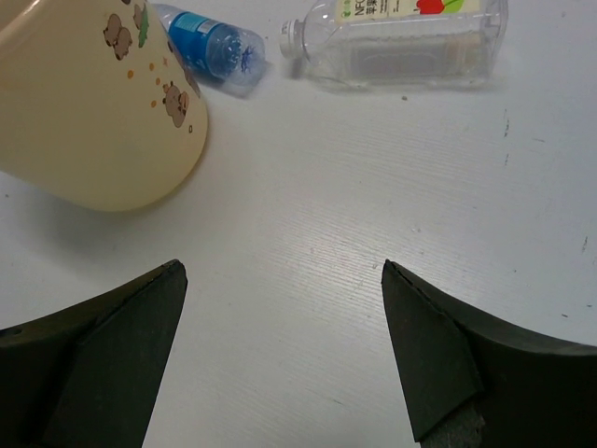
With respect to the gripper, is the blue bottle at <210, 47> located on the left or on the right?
Left
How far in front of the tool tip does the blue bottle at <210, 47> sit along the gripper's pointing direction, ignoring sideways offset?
~35.0 cm
